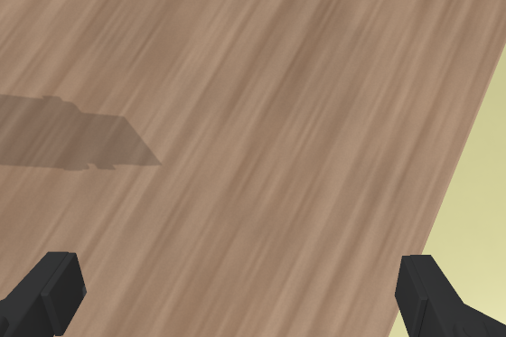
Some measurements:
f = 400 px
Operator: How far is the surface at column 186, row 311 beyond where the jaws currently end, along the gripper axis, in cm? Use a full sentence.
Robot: The axial distance from the jaws to the surface at column 186, row 311 is 3.0 centimeters.
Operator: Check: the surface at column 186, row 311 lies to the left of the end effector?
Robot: yes
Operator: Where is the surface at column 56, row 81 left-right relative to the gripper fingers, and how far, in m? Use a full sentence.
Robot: Lining my fingers up with the surface at column 56, row 81 takes a sideways move of 0.092 meters left.
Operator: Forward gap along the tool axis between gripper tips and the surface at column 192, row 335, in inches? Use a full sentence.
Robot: Looking down the gripper's axis, the fingertips are behind the surface at column 192, row 335 by 0.9 inches.
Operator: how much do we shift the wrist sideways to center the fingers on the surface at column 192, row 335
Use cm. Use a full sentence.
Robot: Measured left/right from the fingertips, the surface at column 192, row 335 sits 2.3 centimeters left.
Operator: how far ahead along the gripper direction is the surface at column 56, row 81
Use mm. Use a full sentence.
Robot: Looking down the gripper's axis, the fingertips are behind the surface at column 56, row 81 by 92 millimeters.
